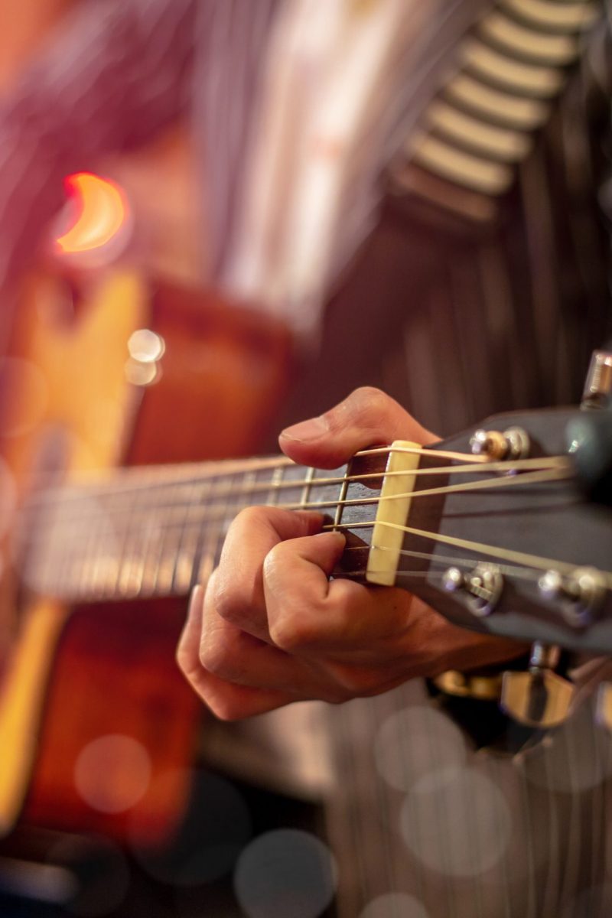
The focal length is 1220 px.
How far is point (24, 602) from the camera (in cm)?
67.1
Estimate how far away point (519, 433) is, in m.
0.308
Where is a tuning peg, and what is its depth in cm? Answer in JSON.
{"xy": [538, 690], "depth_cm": 35.6}
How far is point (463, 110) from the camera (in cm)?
57.4
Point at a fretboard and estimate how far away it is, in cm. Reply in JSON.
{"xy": [162, 523], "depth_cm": 49.5}
